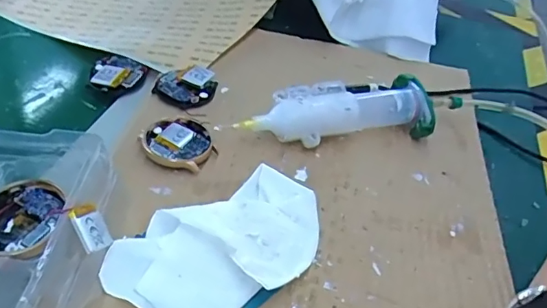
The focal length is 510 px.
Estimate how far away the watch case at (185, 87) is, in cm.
38.2
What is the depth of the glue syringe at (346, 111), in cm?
36.4
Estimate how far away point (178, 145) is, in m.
0.328
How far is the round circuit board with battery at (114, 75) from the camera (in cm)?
39.6
